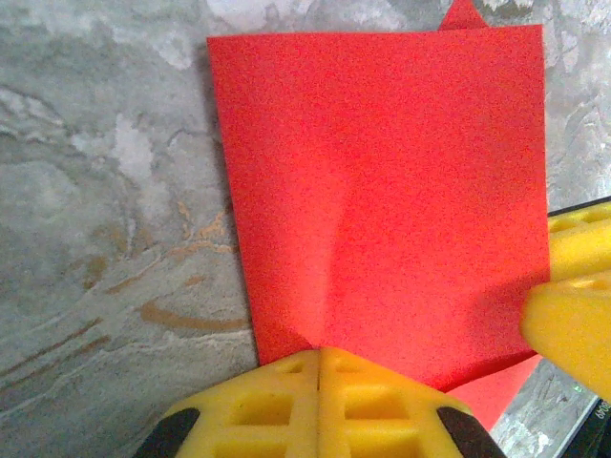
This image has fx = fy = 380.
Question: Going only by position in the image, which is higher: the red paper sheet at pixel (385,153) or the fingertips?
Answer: The red paper sheet at pixel (385,153).

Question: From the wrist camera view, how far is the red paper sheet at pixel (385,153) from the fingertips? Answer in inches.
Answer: 2.2 in.

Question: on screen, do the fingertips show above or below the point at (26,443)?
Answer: Above.

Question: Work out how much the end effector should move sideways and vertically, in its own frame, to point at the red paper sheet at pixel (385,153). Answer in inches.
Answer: 0.6 in to the right, then 2.0 in up.

